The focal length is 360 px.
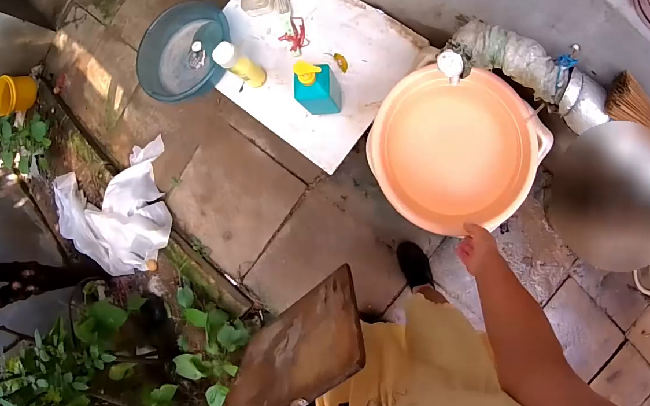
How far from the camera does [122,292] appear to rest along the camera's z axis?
5.163 feet

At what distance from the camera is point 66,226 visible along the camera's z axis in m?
1.58

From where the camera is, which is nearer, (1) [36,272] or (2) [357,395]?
(2) [357,395]

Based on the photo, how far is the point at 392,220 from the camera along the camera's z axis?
1291 millimetres

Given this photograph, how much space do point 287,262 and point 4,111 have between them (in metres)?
2.01

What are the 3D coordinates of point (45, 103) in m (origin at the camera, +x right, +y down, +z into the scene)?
(-1.783, -0.612, 1.685)

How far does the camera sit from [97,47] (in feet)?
5.29

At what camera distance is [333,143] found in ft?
3.03

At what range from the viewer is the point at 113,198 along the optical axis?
1461 mm

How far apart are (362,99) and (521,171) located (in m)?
0.44

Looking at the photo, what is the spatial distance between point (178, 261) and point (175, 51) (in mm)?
858

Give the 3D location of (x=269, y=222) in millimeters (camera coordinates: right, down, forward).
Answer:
(-218, 76, 1396)

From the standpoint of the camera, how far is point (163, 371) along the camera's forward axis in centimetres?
145.6

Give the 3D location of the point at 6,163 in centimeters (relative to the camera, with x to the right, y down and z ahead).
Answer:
(-173.8, -18.7, 135.2)

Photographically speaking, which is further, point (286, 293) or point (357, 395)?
point (286, 293)

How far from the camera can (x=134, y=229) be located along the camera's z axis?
1.34 m

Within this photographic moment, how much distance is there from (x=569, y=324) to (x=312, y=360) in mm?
1174

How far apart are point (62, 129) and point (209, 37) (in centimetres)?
130.2

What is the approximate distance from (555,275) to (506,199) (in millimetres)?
756

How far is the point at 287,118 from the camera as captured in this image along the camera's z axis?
94.5cm
